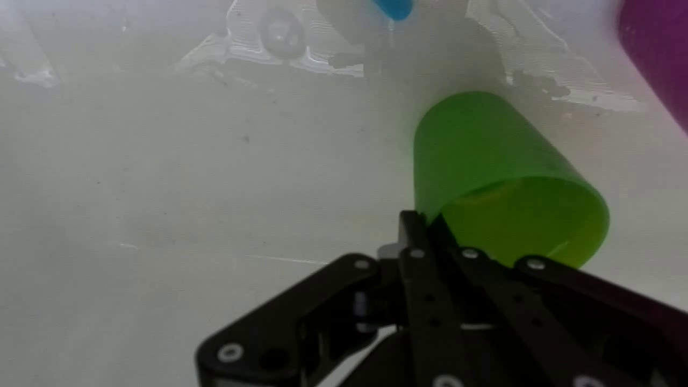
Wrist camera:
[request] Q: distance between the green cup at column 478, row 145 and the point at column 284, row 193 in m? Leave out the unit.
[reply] 0.134
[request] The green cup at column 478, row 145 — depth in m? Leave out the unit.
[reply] 0.163
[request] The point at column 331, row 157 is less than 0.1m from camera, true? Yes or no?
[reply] No
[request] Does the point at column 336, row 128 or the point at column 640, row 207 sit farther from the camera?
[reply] point at column 640, row 207
